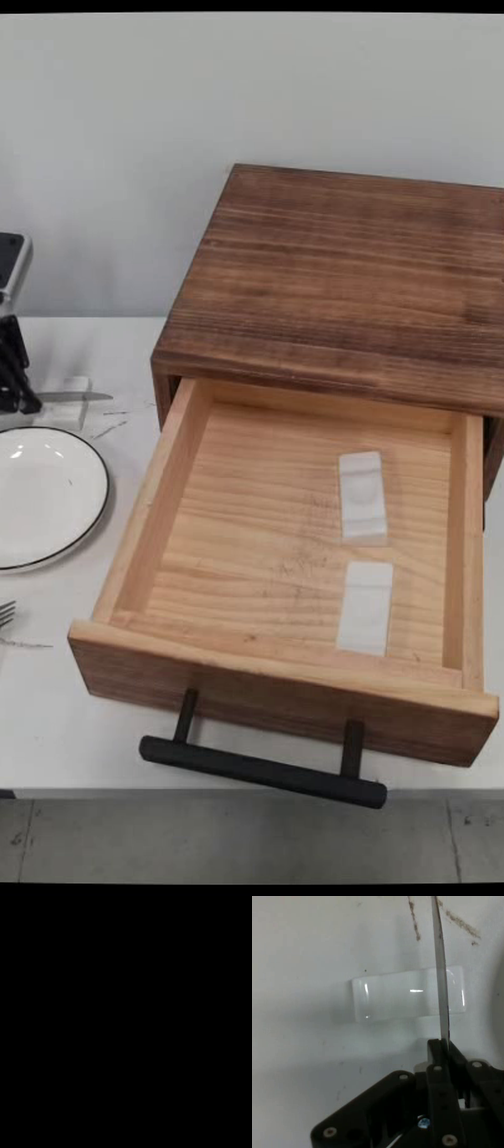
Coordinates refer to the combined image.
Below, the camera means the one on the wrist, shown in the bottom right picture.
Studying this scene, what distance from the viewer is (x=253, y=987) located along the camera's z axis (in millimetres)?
225

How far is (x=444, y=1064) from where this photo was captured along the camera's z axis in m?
0.159

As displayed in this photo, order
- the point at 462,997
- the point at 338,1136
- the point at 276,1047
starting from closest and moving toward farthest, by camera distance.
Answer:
the point at 338,1136 < the point at 462,997 < the point at 276,1047

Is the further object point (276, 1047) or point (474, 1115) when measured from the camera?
point (276, 1047)

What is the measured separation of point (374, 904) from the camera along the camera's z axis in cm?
21.0

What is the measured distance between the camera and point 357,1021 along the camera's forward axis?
20.1 cm

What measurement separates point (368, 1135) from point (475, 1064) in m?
0.070

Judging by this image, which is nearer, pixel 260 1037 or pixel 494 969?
pixel 494 969

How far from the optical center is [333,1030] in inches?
8.52

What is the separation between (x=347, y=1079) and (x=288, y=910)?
121 mm

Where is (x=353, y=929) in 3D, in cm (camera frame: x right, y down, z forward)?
(-1.6, -6.1, 21.1)

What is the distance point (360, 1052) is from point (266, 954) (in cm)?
9.3

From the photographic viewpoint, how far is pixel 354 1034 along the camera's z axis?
0.702 ft

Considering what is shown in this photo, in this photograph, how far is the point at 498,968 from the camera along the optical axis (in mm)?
197

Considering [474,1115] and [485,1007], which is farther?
[485,1007]

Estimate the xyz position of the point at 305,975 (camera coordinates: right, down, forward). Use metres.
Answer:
(-0.049, -0.031, 0.218)

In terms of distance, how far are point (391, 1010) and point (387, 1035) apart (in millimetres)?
21

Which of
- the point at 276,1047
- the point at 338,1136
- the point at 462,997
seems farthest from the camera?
the point at 276,1047

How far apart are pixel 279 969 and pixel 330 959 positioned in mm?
37

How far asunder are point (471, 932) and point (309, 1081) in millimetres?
145

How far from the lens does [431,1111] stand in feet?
0.348

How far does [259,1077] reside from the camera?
22.7cm

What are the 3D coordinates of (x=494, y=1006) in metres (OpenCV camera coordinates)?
(0.074, -0.010, 0.198)
